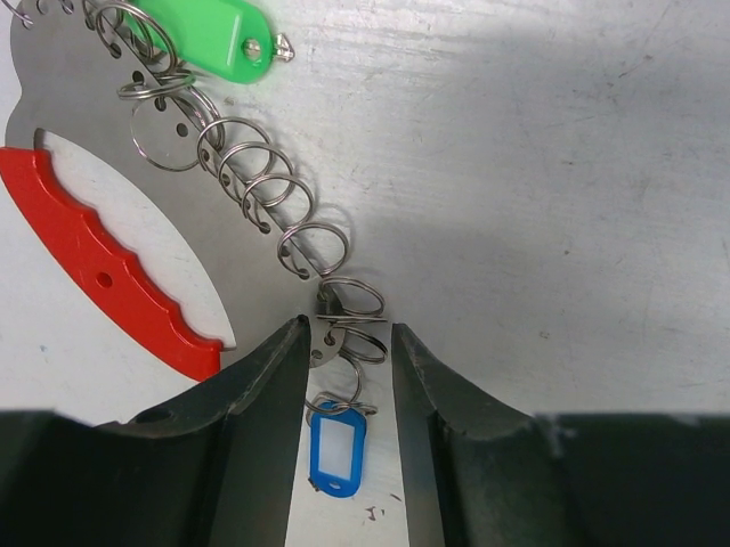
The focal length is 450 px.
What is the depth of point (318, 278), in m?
0.15
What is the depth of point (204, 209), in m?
0.15
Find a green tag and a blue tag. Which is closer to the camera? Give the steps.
Green tag: at (224, 37), depth ≈ 12.7 cm
Blue tag: at (327, 466), depth ≈ 18.7 cm
Comparison: 12.7 < 18.7
Closer: green tag
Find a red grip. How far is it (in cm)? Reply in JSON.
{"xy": [107, 270], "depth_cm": 17.2}
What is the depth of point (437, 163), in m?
0.13
